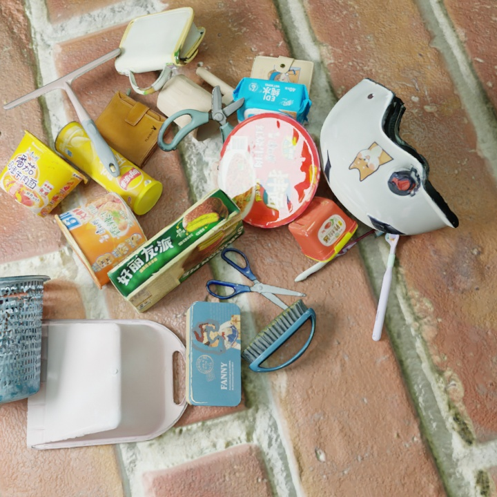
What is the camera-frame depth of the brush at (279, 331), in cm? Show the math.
Edge pixels: (251, 370), (314, 312)
Actual span across the line of sight ≈ 14.1 cm
Span in the image = √((314 − 251)² + (370 − 312)²) = 86 px
Focal length ≈ 630 px
Distance = focal length × actual span / span in the image = 630 × 14.1 / 86 = 103.3 cm
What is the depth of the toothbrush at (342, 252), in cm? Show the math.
Edge pixels: (294, 280), (376, 231)
Actual span across the line of sight ≈ 16.4 cm
Span in the image = √((376 − 294)² + (280 − 231)²) = 96 px
Distance = focal length × actual span / span in the image = 630 × 16.4 / 96 = 107.6 cm
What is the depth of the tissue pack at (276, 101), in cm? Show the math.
Edge pixels: (233, 99), (311, 102)
Actual span across the line of sight ≈ 14.1 cm
Span in the image = √((311 − 233)² + (102 − 99)²) = 78 px
Distance = focal length × actual span / span in the image = 630 × 14.1 / 78 = 113.9 cm
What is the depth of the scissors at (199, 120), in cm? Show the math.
Edge pixels: (162, 150), (243, 98)
Actual span across the line of sight ≈ 17.1 cm
Span in the image = √((243 − 162)² + (150 − 98)²) = 96 px
Distance = focal length × actual span / span in the image = 630 × 17.1 / 96 = 112.2 cm
